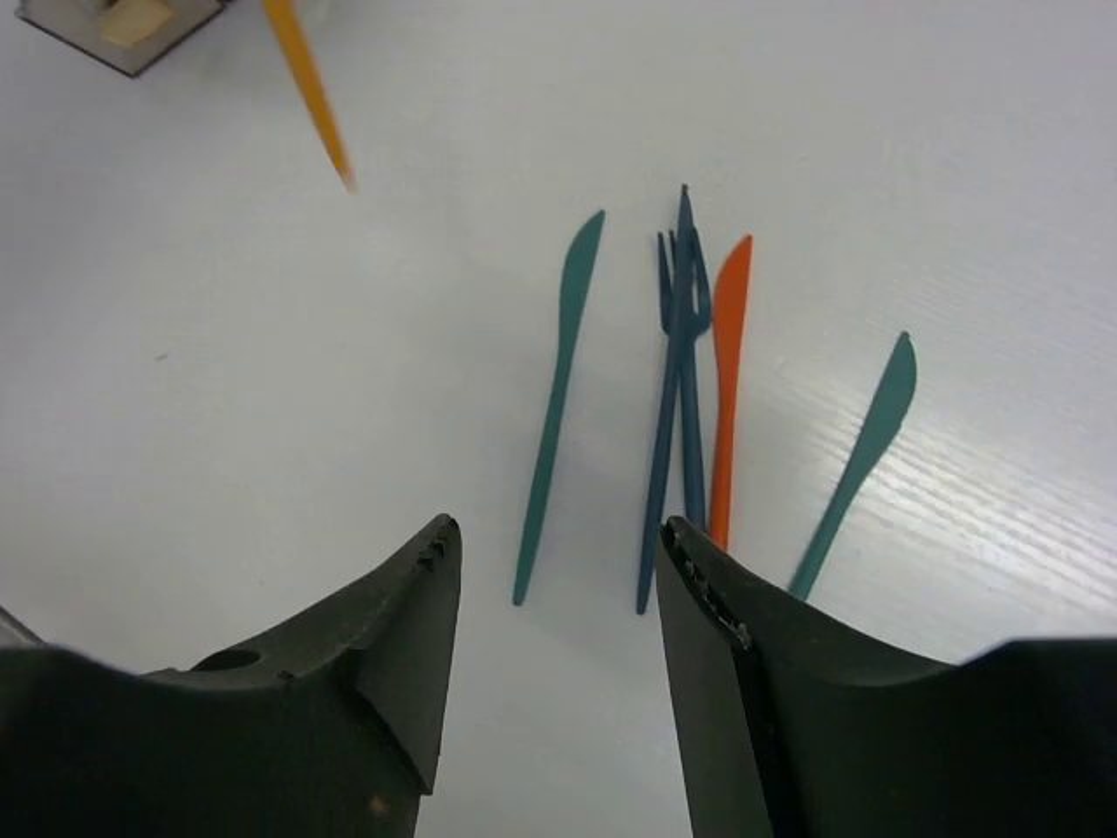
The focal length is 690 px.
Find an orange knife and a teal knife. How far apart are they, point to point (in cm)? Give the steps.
Orange knife: at (728, 374), depth ≈ 30.1 cm
Teal knife: at (559, 402), depth ≈ 32.3 cm
Offset across the image ≈ 7.5 cm
Depth offset = 32.3 − 30.1 = 2.2 cm
Straight-line distance = √(offset across the image² + depth offset²) = √(7.5² + 2.2²) = 7.8 cm
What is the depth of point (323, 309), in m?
0.364
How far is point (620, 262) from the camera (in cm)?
31.7
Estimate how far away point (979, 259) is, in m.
0.274
